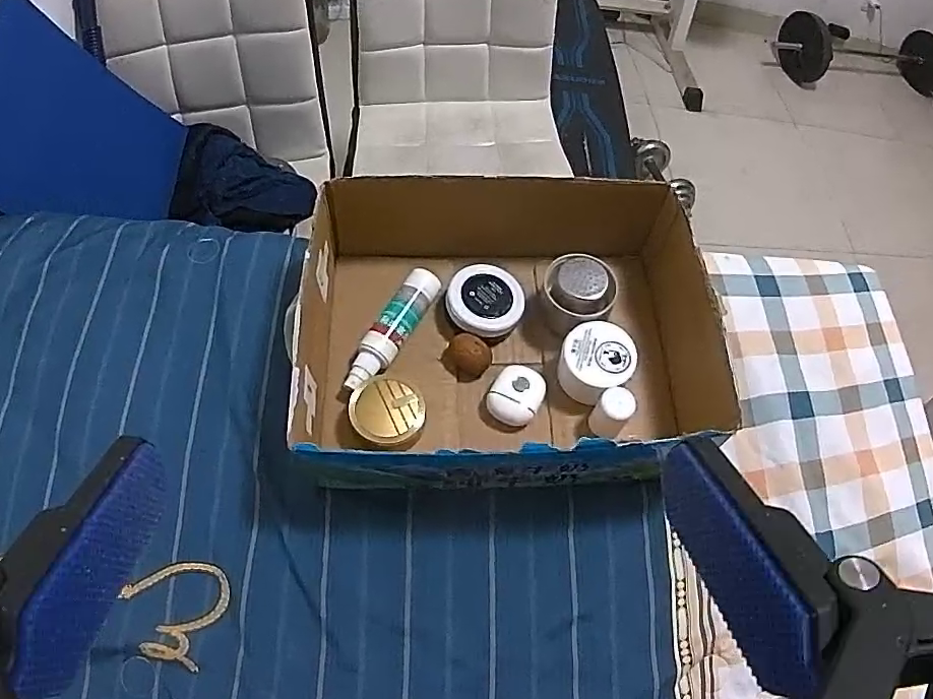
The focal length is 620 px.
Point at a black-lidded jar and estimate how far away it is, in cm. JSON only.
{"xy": [486, 295], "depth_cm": 57.6}
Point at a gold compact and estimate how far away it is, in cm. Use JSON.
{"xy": [387, 411], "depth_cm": 50.6}
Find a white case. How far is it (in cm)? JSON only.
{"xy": [516, 396], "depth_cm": 52.3}
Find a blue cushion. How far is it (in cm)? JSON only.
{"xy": [42, 120], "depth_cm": 73.0}
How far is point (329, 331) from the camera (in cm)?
57.4
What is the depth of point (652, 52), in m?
2.106
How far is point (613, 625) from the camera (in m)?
0.420
